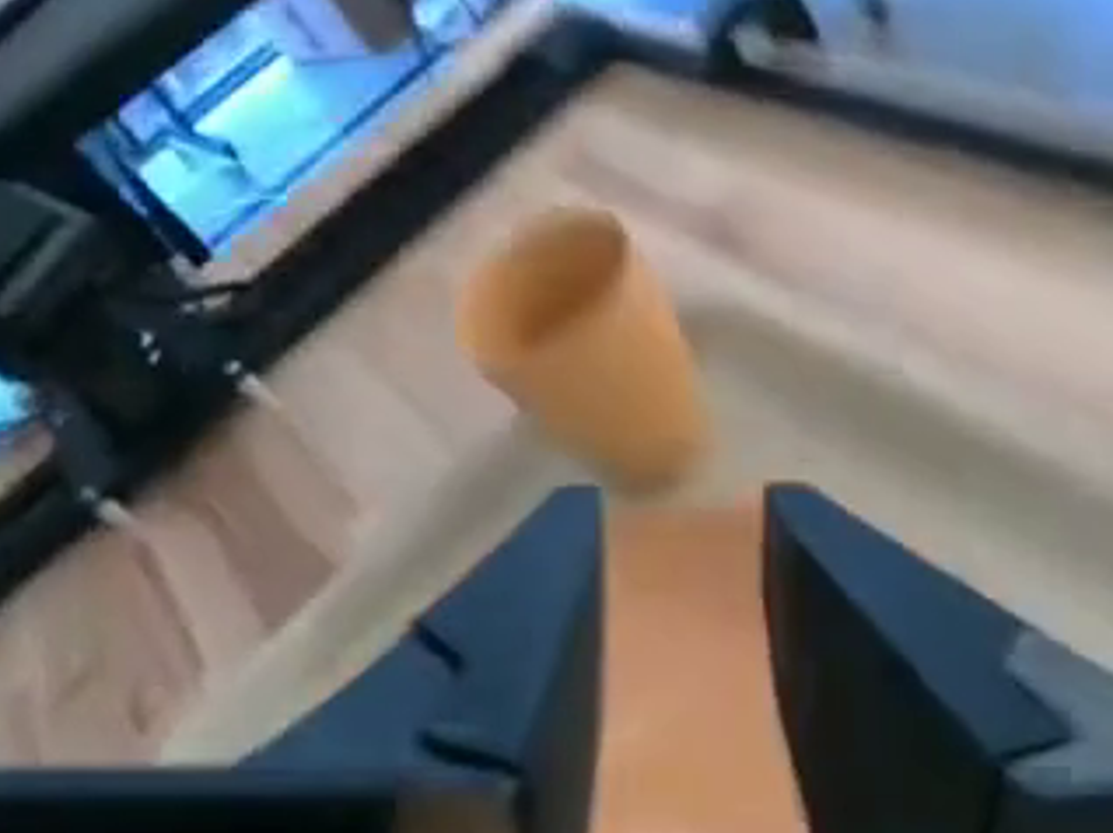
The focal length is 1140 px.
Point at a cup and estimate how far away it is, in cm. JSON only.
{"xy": [572, 334], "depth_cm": 39.7}
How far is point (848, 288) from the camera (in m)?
0.503
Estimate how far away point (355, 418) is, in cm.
61.6
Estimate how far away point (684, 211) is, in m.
0.602
